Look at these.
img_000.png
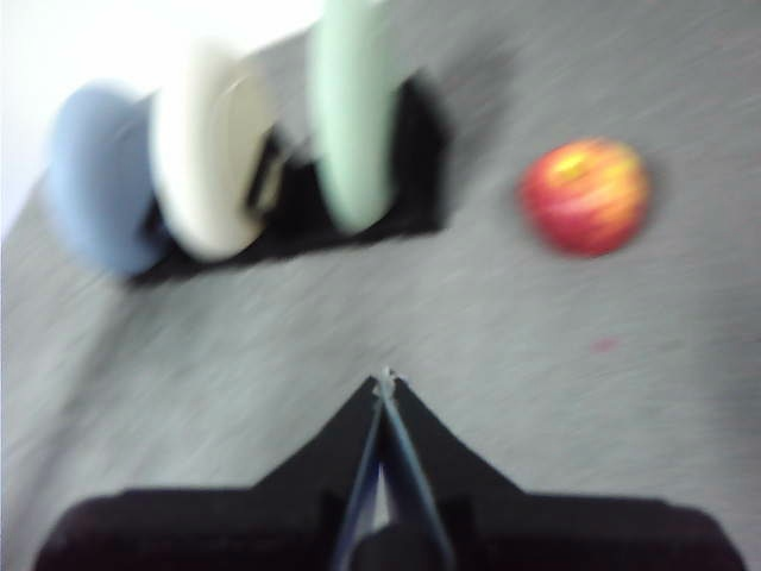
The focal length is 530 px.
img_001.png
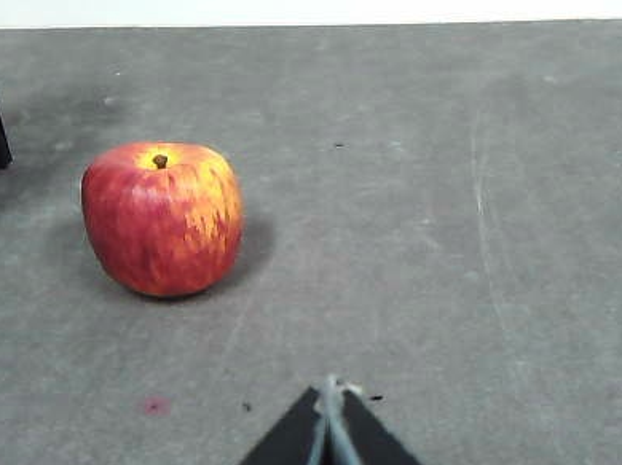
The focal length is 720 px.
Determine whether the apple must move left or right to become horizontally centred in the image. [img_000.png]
left
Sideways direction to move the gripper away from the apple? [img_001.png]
right
